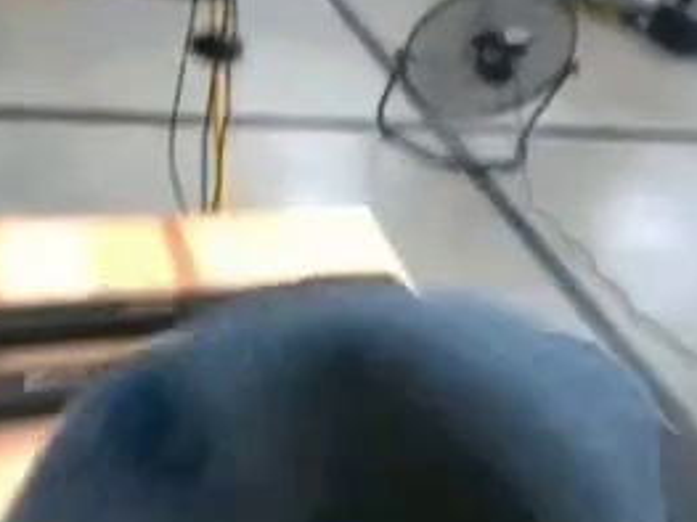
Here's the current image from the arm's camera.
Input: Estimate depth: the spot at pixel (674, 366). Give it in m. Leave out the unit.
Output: 2.00
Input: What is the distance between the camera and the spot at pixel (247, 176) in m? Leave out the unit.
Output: 2.47
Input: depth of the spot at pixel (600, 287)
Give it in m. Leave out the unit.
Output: 2.27
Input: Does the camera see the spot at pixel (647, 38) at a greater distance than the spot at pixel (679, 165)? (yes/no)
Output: Yes.
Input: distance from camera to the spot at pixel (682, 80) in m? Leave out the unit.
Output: 3.84
